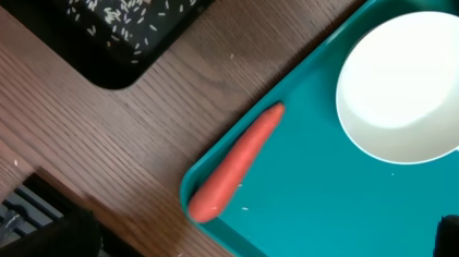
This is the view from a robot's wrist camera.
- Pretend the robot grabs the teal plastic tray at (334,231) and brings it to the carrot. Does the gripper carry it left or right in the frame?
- left
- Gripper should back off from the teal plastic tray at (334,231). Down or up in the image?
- up
